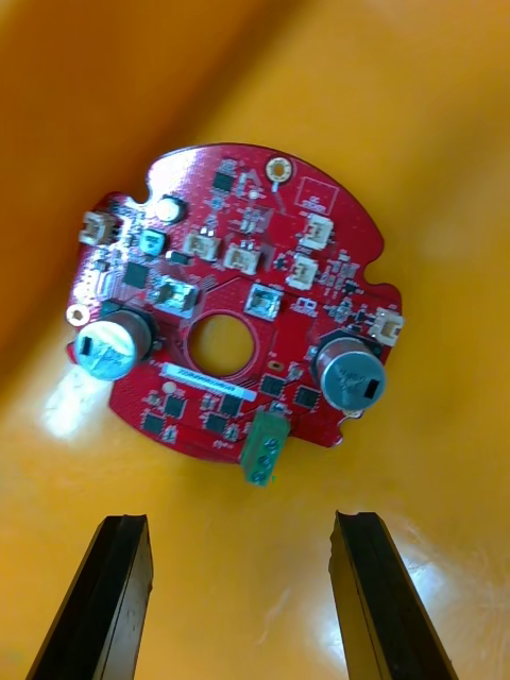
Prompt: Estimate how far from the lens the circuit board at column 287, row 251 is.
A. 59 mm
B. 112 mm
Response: B. 112 mm

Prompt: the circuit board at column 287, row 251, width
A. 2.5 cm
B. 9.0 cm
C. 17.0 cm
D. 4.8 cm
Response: B. 9.0 cm

